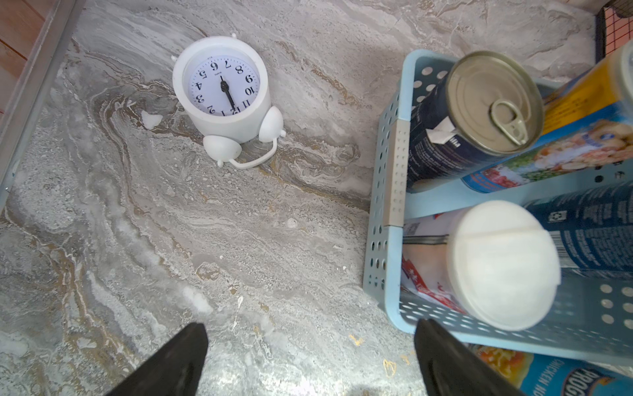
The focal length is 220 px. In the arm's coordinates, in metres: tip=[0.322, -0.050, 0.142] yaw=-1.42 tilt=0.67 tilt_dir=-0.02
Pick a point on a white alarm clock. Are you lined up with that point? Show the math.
White alarm clock: pixel (221, 76)
Going straight down, the gripper lands at: (294, 282)
Error right in the image ≈ -0.073 m
Error up in the image ≈ 0.183 m
Image right, in the arm's axes = (cos(yaw), sin(yaw)) = (cos(-1.42), sin(-1.42)) = (0.150, -0.989)
Image up, in the arm's axes = (-sin(yaw), cos(yaw)) = (0.989, 0.150)
Move = error right · image right + error up · image up = -0.073 · (0.150, -0.989) + 0.183 · (0.989, 0.150) = (0.170, 0.100) m
New position = tip + move = (0.322, -0.050) + (0.170, 0.100) = (0.492, 0.050) m
Distance to move = √(0.170² + 0.100²) = 0.197 m
Lined up (within 0.02 m)? 0.197 ≥ 0.02, so no
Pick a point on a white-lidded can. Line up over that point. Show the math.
White-lidded can: pixel (480, 256)
Going straight down, the gripper lands at: (294, 282)
Error right in the image ≈ 0.093 m
Error up in the image ≈ 0.026 m
Image right, in the arm's axes = (cos(yaw), sin(yaw)) = (cos(-1.42), sin(-1.42)) = (0.150, -0.989)
Image up, in the arm's axes = (-sin(yaw), cos(yaw)) = (0.989, 0.150)
Move = error right · image right + error up · image up = 0.093 · (0.150, -0.989) + 0.026 · (0.989, 0.150) = (0.040, -0.088) m
New position = tip + move = (0.322, -0.050) + (0.040, -0.088) = (0.362, -0.138) m
Distance to move = √(0.040² + (-0.088)²) = 0.097 m
Lined up before the move (within 0.02 m)? 0.097 ≥ 0.02, so no
